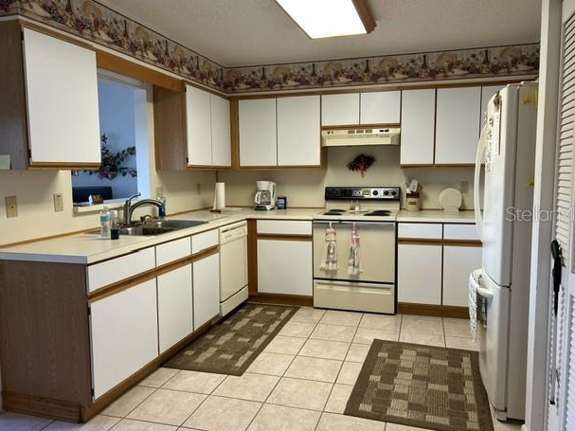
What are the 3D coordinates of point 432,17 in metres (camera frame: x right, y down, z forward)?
(1.05, -1.43, 3.17)

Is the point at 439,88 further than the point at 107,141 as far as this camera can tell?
No

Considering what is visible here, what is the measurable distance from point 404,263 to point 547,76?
2.31 meters

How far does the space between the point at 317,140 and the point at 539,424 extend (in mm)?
3051

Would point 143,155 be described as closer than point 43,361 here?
No

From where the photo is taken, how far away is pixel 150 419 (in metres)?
2.37

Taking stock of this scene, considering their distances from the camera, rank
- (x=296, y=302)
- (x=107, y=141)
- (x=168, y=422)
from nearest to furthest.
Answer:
(x=168, y=422) → (x=296, y=302) → (x=107, y=141)

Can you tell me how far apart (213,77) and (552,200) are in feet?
11.2

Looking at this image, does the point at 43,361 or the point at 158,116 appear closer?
the point at 43,361

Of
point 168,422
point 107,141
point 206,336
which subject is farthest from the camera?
point 107,141

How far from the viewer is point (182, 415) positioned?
2.41 meters

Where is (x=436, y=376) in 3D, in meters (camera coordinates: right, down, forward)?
(0.95, 1.03, 2.80)

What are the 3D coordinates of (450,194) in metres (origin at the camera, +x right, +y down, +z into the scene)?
(1.57, -0.20, 4.23)

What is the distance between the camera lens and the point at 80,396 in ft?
7.66

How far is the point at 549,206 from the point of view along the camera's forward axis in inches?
72.6

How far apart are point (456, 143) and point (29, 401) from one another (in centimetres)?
375

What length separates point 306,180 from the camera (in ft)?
15.7

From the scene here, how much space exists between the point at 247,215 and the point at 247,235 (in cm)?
19

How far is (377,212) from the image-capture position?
417 centimetres

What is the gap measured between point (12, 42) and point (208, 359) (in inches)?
87.9

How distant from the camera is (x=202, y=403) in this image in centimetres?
253

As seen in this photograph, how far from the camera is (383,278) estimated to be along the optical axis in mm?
3966

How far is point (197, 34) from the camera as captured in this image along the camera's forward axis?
11.6ft
